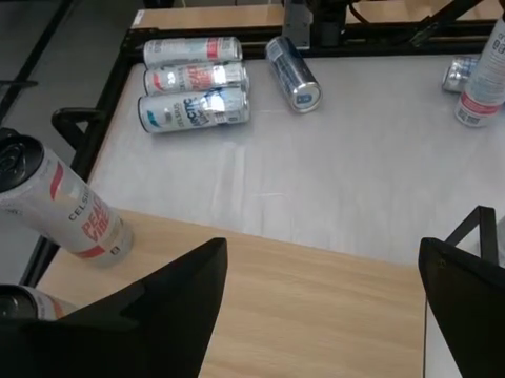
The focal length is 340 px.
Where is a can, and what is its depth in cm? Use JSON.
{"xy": [18, 174], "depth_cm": 24.9}
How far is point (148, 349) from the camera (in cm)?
6.0
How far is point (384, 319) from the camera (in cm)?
32.9
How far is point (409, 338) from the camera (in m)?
0.318
